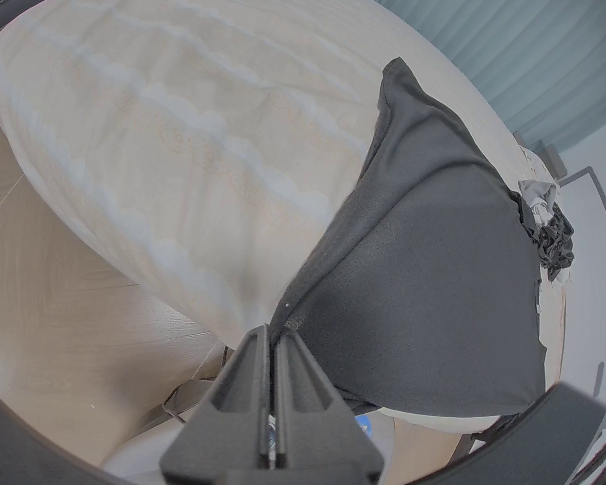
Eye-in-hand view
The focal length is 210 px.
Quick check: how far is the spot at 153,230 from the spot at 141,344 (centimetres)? 44.1 centimetres.
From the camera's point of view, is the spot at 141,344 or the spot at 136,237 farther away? The spot at 141,344.
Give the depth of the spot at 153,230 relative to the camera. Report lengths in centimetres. 9.2 centimetres.
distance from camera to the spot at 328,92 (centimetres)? 17.1 centimetres.
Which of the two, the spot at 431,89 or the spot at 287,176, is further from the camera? The spot at 431,89.
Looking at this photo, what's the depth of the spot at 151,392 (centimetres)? 31.7 centimetres.
